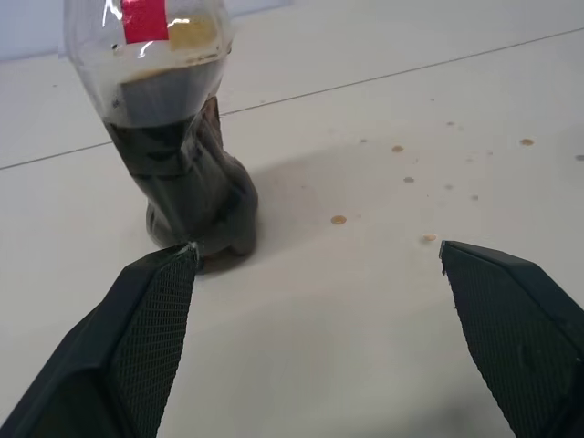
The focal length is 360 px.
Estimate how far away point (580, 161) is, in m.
0.187
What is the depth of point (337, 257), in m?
0.159
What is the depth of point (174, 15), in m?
0.106
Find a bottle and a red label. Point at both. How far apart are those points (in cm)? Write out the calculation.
Bottle: at (147, 58), depth: about 10.5 cm
Red label: at (144, 15), depth: about 10.3 cm
Offset in the image plane: about 1.2 cm
Depth offset = 10.5 - 10.3 = 0.2 cm
Distance = sqrt(offset in the image plane^2 + depth offset^2) = sqrt(1.2^2 + 0.2^2) = 1.2 cm
